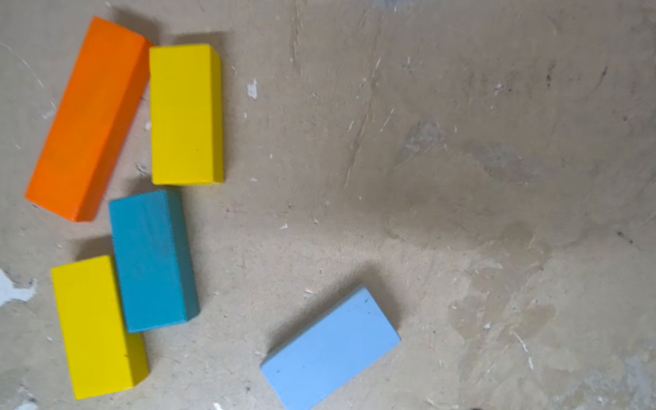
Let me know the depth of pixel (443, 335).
17.7 centimeters
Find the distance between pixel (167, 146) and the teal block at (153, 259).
5.0 centimeters
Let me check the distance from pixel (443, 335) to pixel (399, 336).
2.1 centimeters
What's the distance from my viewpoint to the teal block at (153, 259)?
17.0 centimeters
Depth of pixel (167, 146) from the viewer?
17.2 centimeters
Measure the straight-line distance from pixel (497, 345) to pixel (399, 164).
9.4 centimeters
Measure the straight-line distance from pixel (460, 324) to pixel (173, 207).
14.7 centimeters
